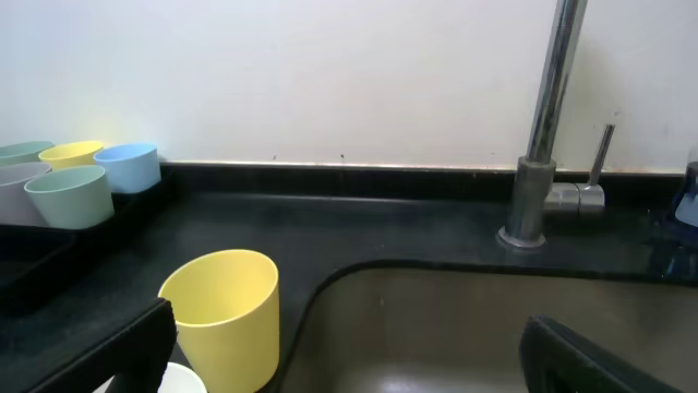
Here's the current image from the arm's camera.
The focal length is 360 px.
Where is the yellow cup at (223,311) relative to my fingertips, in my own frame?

Left by 9.9 centimetres, then down by 13.4 centimetres, then forward by 12.8 centimetres.

